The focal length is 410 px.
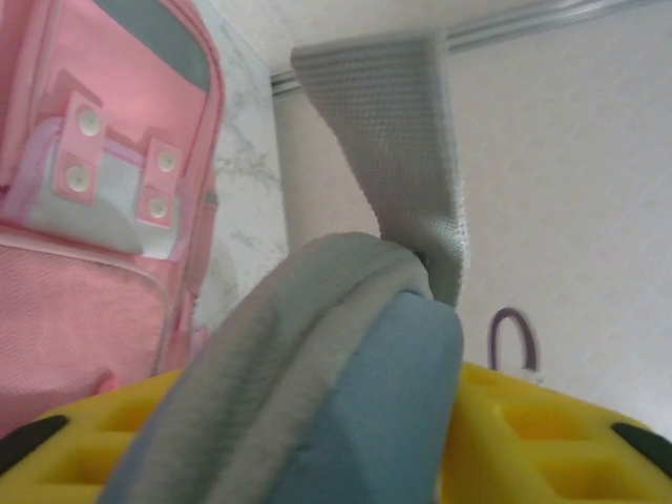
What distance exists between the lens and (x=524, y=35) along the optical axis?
70.5cm

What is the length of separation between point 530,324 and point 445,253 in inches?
26.16

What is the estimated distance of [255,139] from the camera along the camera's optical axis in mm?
682

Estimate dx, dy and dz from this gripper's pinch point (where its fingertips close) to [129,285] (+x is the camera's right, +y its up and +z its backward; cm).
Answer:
(-12.3, 0.9, -14.8)

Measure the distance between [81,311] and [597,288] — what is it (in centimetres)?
70.4

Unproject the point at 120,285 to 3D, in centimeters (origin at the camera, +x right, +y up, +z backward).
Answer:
(-12.4, -2.0, -23.6)

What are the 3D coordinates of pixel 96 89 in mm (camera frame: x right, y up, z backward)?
(-136, 91, -231)

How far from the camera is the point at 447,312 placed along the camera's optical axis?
7.6 cm

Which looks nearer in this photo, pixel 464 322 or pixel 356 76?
pixel 356 76

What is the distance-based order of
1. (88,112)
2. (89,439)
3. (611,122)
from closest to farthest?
(89,439)
(88,112)
(611,122)

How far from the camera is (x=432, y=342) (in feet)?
0.219

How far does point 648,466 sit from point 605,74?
0.803m

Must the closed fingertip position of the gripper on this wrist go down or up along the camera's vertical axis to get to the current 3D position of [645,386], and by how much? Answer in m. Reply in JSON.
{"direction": "down", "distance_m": 0.180}

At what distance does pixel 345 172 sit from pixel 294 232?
0.152 m

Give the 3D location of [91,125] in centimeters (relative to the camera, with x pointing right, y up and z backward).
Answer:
(-13.7, 7.0, -23.0)

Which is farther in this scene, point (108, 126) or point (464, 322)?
point (464, 322)

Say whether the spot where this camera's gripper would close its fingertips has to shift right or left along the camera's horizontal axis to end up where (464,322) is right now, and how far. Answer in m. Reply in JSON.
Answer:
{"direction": "right", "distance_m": 0.224}

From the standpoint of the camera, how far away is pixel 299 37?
2.277 feet

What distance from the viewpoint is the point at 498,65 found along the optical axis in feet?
2.346

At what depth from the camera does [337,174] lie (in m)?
0.790

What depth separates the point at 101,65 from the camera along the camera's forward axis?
234 mm

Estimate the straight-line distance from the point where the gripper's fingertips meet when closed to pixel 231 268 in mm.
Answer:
475

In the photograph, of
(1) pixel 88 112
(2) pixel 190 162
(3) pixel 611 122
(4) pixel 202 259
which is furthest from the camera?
(3) pixel 611 122

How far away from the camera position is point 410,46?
6.4 cm

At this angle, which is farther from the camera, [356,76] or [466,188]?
[466,188]

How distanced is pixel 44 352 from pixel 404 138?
0.697ft

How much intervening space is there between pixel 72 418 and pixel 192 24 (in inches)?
12.29
